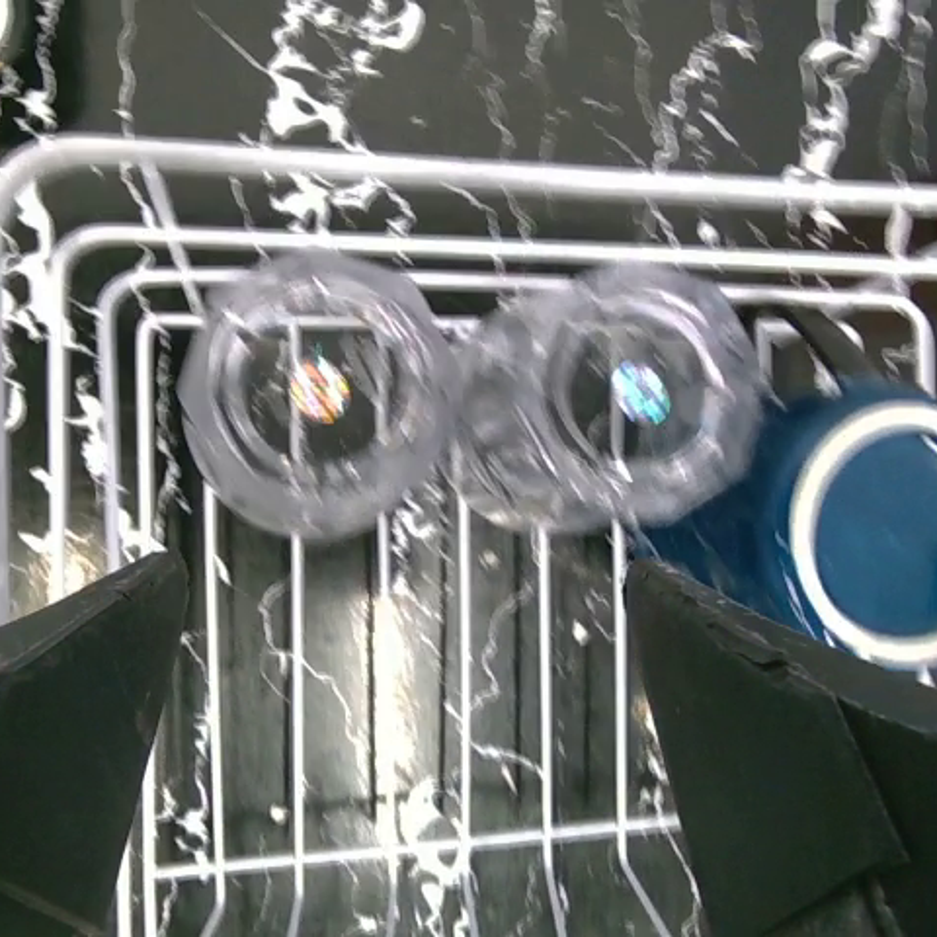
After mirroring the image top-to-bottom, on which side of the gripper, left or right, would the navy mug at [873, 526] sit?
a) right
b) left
a)
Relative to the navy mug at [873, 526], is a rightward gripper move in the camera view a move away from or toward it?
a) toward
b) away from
a)
